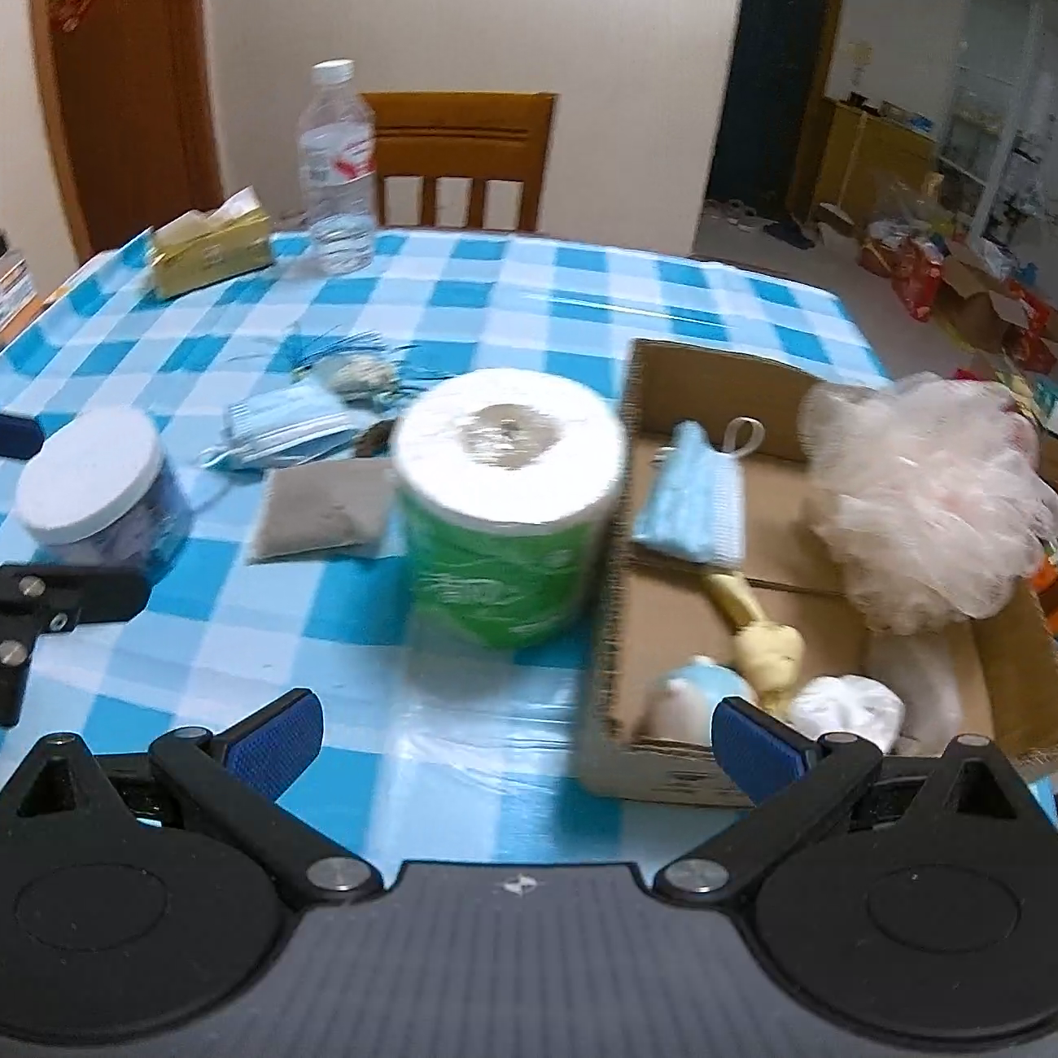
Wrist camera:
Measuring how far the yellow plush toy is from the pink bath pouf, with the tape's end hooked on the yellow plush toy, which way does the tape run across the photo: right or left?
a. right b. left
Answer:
a
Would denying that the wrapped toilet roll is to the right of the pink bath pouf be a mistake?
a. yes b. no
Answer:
b
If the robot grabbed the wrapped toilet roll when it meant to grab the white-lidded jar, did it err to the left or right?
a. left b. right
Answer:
b
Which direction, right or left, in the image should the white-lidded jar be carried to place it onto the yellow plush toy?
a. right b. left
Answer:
a
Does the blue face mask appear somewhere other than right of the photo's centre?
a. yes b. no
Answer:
b
